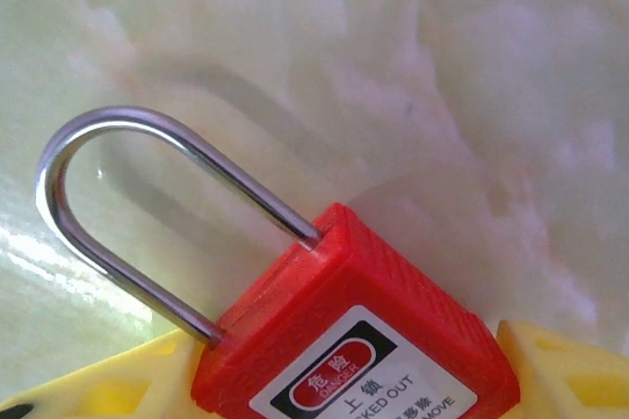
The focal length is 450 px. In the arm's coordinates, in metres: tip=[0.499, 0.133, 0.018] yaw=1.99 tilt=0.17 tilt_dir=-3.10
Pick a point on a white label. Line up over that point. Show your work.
White label: pixel (361, 391)
Where the gripper would land: (358, 349)
Offset right in the picture ≈ -0.001 m
Offset up in the picture ≈ 0.004 m
Picture right, in the arm's axes = (cos(yaw), sin(yaw)) = (cos(1.99), sin(1.99)) = (-0.407, 0.913)
Picture up, in the arm's axes = (-sin(yaw), cos(yaw)) = (-0.913, -0.407)
Move = offset right · picture right + offset up · picture up = -0.001 · (-0.407, 0.913) + 0.004 · (-0.913, -0.407) = (-0.003, -0.003) m
Goal = tip + move = (0.499, 0.133) + (-0.003, -0.003) = (0.496, 0.130) m
Length of the move = √((-0.003)² + (-0.003)²) = 0.004 m
Already lined up (within 0.02 m)? 0.004 < 0.02, so yes
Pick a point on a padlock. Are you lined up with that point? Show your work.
Padlock: pixel (345, 352)
Where the gripper would land: (358, 349)
Offset right in the picture ≈ -0.003 m
Offset up in the picture ≈ 0.012 m
Picture right, in the arm's axes = (cos(yaw), sin(yaw)) = (cos(1.99), sin(1.99)) = (-0.407, 0.913)
Picture up, in the arm's axes = (-sin(yaw), cos(yaw)) = (-0.913, -0.407)
Move = offset right · picture right + offset up · picture up = -0.003 · (-0.407, 0.913) + 0.012 · (-0.913, -0.407) = (-0.010, -0.008) m
Goal = tip + move = (0.499, 0.133) + (-0.010, -0.008) = (0.489, 0.125) m
Length of the move = √((-0.010)² + (-0.008)²) = 0.013 m
Lined up (within 0.02 m)? 0.013 < 0.02, so yes
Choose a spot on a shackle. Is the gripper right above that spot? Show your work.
Shackle: pixel (87, 125)
Where the gripper would land: (358, 349)
Offset right in the picture ≈ -0.045 m
Offset up in the picture ≈ 0.049 m
Picture right, in the arm's axes = (cos(yaw), sin(yaw)) = (cos(1.99), sin(1.99)) = (-0.407, 0.913)
Picture up, in the arm's axes = (-sin(yaw), cos(yaw)) = (-0.913, -0.407)
Move = offset right · picture right + offset up · picture up = -0.045 · (-0.407, 0.913) + 0.049 · (-0.913, -0.407) = (-0.026, -0.061) m
Goal = tip + move = (0.499, 0.133) + (-0.026, -0.061) = (0.473, 0.072) m
Length of the move = √((-0.026)² + (-0.061)²) = 0.066 m
Lined up (within 0.02 m)? 0.066 ≥ 0.02, so no
